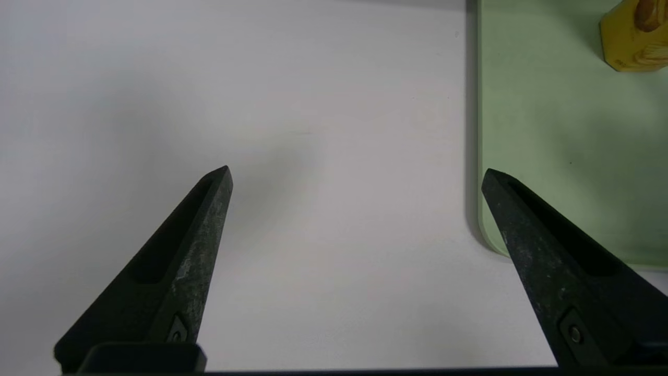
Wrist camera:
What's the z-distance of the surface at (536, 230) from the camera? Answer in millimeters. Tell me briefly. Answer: It's 92 mm away.
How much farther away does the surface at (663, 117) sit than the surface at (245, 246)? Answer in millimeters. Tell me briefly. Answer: The surface at (663, 117) sits 40 mm further back.
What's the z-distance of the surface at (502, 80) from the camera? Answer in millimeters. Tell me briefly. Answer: Its depth is about 303 mm.
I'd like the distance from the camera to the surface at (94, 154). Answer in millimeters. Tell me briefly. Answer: Looks like 271 mm.
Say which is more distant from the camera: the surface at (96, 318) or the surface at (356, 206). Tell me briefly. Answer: The surface at (356, 206).
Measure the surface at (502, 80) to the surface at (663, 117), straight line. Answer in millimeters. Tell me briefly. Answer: Just about 153 mm.
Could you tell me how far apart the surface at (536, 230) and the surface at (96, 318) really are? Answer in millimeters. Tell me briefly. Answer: Around 107 mm, point to point.
